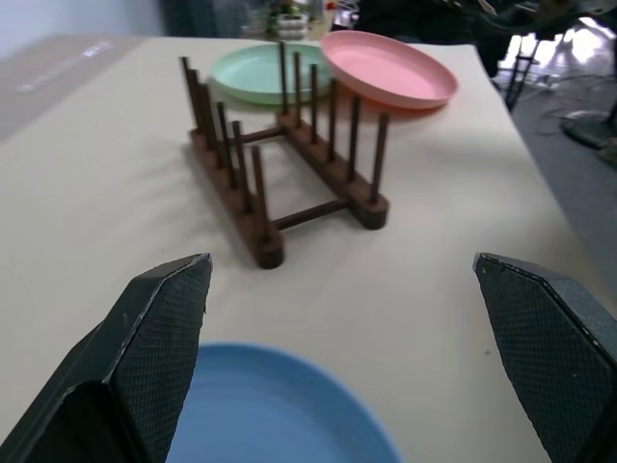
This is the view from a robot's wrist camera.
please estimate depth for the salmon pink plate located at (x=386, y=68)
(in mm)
Approximately 566mm.

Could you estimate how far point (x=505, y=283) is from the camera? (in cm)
About 8.8cm from the camera.

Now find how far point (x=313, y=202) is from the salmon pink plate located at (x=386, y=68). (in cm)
That's roughly 33.1cm.

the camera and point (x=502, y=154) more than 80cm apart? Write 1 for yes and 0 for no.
0

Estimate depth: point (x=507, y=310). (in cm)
About 8.7cm from the camera.

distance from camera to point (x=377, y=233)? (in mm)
312mm from the camera.

